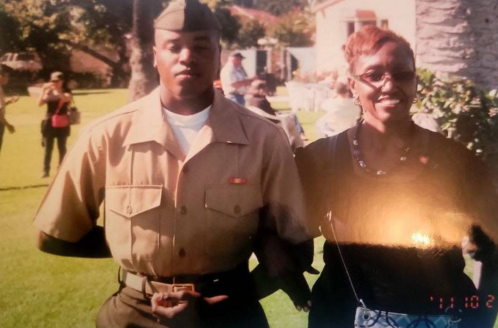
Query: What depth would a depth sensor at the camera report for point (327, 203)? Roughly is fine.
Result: 2.0 meters
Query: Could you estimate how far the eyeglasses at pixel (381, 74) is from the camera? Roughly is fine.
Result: 1.9 meters
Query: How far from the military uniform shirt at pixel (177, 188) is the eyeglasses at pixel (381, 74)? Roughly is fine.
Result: 0.5 meters
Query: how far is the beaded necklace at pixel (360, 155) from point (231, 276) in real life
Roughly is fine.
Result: 0.4 meters
